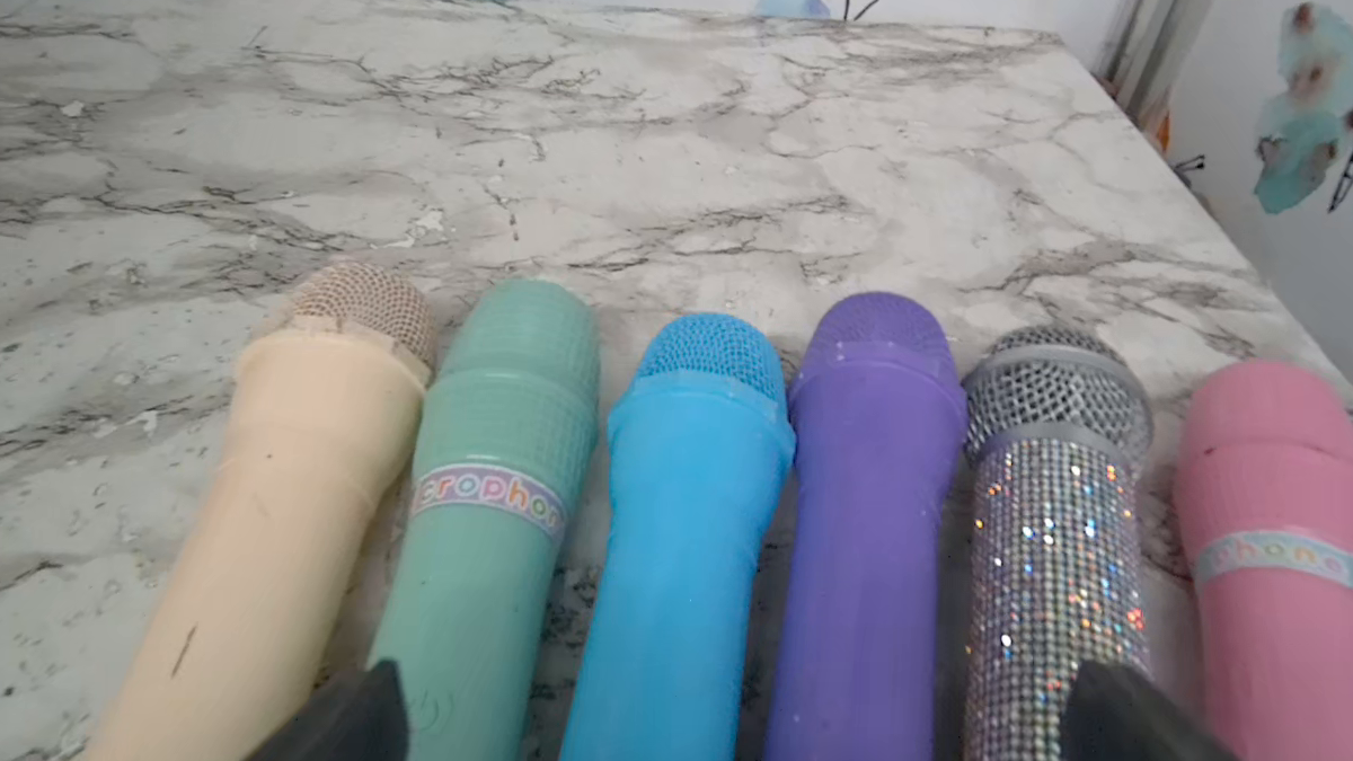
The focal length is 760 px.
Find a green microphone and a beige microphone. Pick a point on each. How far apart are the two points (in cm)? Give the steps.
Green microphone: pixel (509, 412), depth ≈ 18.2 cm
Beige microphone: pixel (336, 364), depth ≈ 18.5 cm
Difference in the image plane ≈ 4.4 cm
Depth difference = 18.5 - 18.2 = 0.3 cm
Distance = sqrt(difference in the image plane^2 + depth difference^2) = sqrt(4.4^2 + 0.3^2) = 4.4 cm
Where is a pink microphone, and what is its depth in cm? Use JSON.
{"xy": [1275, 492], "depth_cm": 18.9}
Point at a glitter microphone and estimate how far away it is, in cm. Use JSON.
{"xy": [1058, 444], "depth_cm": 19.1}
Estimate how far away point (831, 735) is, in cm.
14.7
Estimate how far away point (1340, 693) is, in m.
0.16
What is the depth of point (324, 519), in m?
0.17
